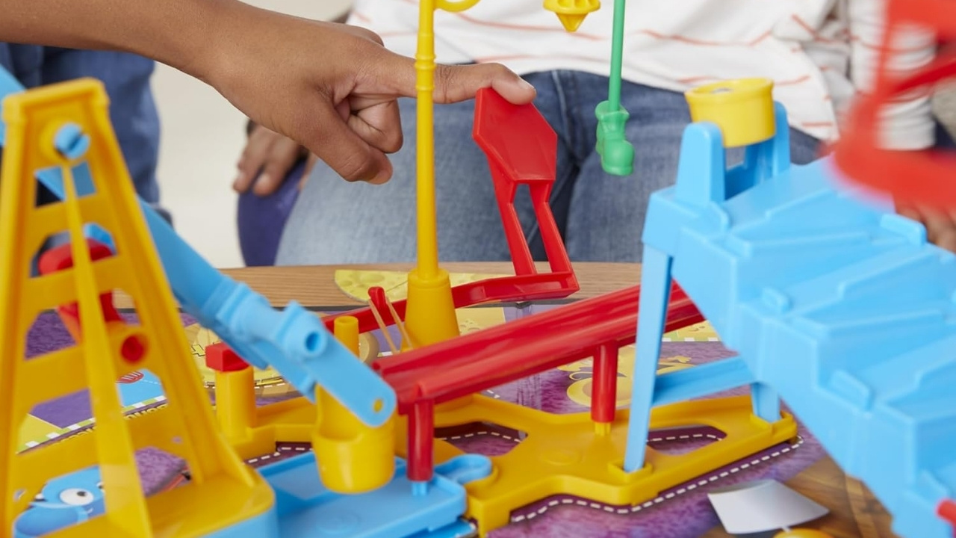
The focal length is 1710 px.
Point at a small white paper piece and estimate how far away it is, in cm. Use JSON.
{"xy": [762, 507], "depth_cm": 66.7}
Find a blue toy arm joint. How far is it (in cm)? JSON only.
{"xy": [269, 329], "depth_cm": 59.4}
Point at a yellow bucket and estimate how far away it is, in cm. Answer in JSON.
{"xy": [736, 109], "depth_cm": 64.0}
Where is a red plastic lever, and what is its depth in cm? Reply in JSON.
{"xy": [511, 169], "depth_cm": 79.0}
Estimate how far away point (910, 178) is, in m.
0.470
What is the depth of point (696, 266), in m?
0.628
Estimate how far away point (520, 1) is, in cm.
113.3
